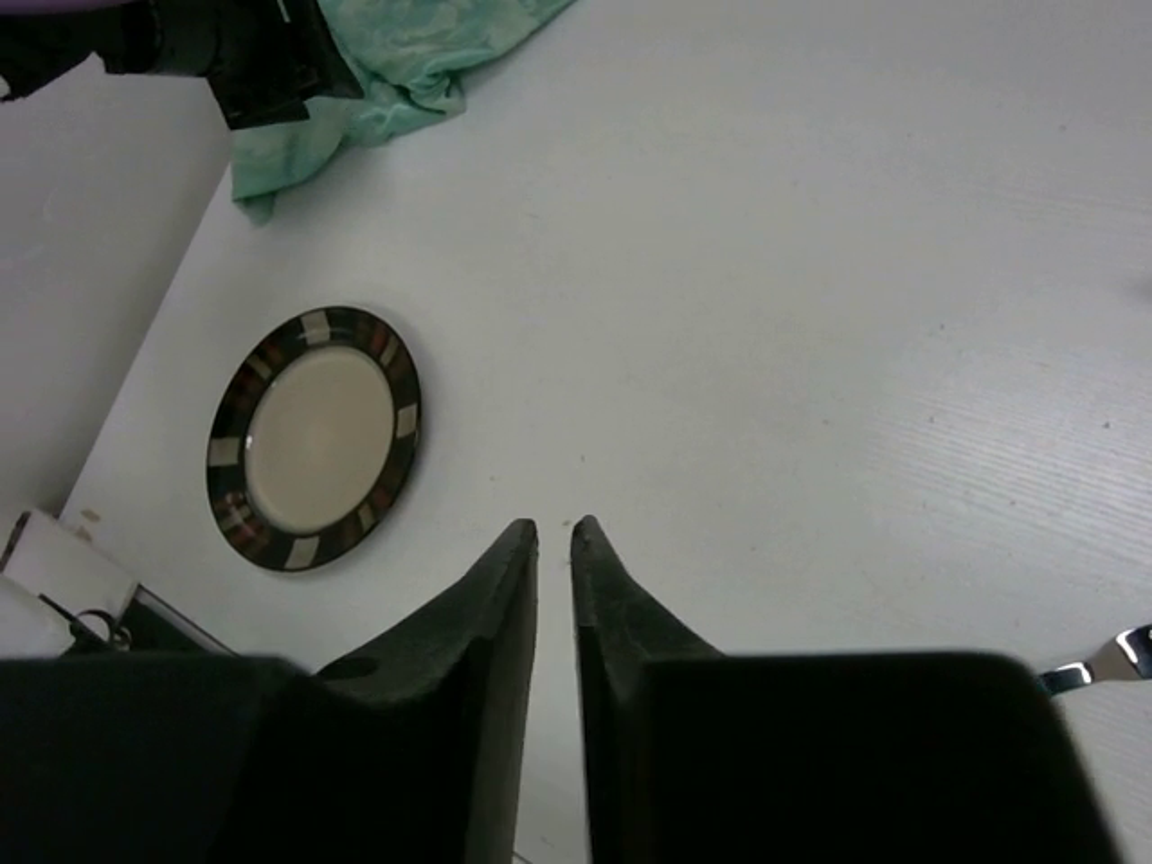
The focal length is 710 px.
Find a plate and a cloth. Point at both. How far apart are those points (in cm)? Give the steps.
Plate: at (314, 440), depth ≈ 59.5 cm
Cloth: at (405, 49), depth ≈ 63.6 cm
Gap in the image plane ≈ 35.8 cm
Depth gap = 63.6 - 59.5 = 4.1 cm
Total distance = √(gap in the image plane² + depth gap²) = √(35.8² + 4.1²) = 36.0 cm
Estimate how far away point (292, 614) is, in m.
0.567
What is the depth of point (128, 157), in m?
0.693
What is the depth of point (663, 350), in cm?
49.5
